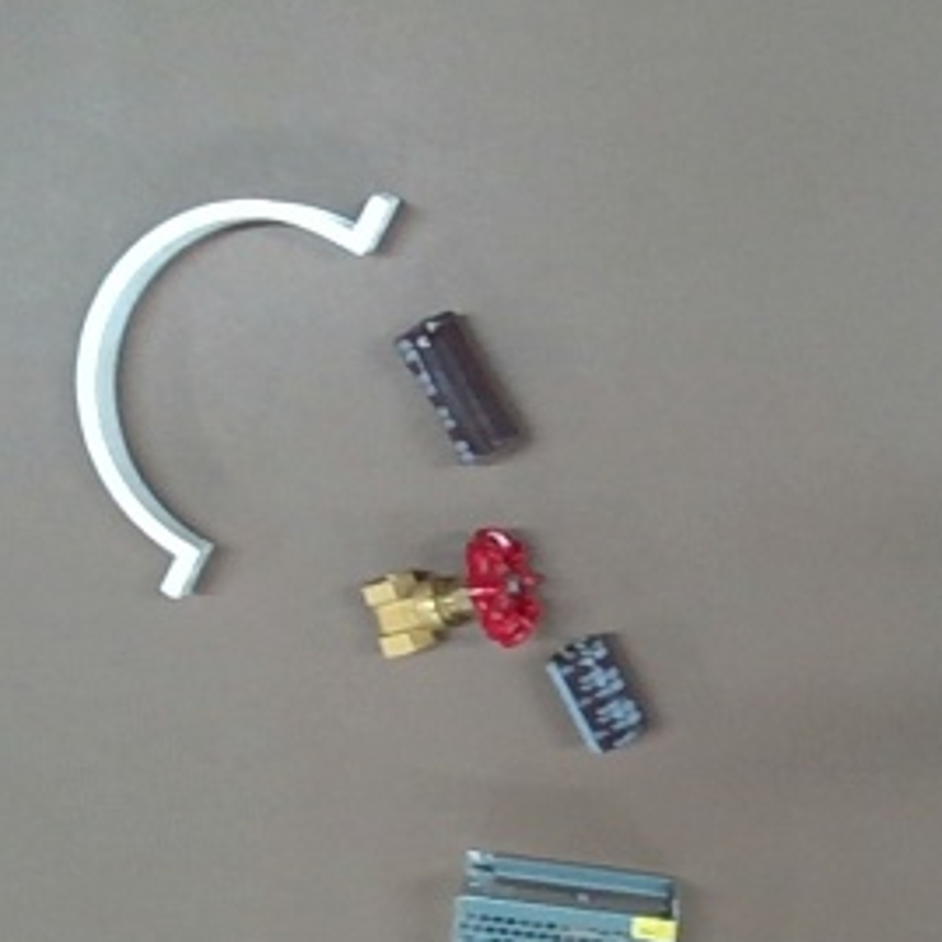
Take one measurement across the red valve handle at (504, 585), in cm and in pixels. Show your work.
Real span ≈ 4.8 cm
Endpoints: (504, 534), (504, 646)
Span in pixels = 646 - 534 = 112 px
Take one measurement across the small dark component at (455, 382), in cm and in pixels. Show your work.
Real span ≈ 6.5 cm
Endpoints: (424, 320), (493, 458)
Span in pixels = √((493 - 424)² + (458 - 320)²) = 154 px
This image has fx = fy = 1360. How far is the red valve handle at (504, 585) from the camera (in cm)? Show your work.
Distance from the camera = focal length · real span / span in pixels = 1360 · 4.8 / 112 = 58.3 cm
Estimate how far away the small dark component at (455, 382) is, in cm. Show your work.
Distance from the camera = focal length · real span / span in pixels = 1360 · 6.5 / 154 = 57.4 cm
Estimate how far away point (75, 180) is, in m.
0.594
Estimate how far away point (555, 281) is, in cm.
59.1
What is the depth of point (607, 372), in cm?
59.7
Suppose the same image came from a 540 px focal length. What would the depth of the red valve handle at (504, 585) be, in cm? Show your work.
Distance from the camera = focal length · real span / span in pixels = 540 · 4.8 / 112 = 23.1 cm
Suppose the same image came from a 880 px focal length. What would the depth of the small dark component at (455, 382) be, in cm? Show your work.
Distance from the camera = focal length · real span / span in pixels = 880 · 6.5 / 154 = 37.1 cm
